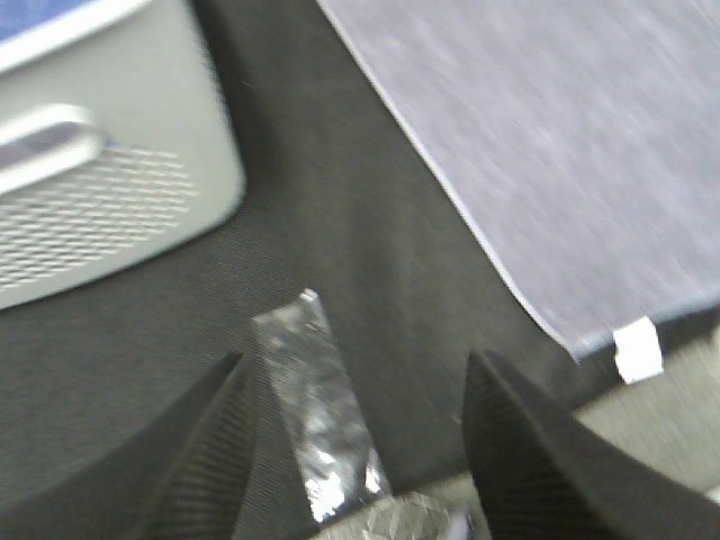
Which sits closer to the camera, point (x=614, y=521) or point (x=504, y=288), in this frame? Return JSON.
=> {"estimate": "point (x=614, y=521)"}
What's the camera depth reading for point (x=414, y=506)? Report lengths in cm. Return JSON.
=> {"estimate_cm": 31.9}
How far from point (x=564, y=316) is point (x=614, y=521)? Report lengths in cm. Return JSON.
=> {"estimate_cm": 31.4}
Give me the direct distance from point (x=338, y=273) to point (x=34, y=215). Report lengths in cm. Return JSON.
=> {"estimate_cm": 18.1}
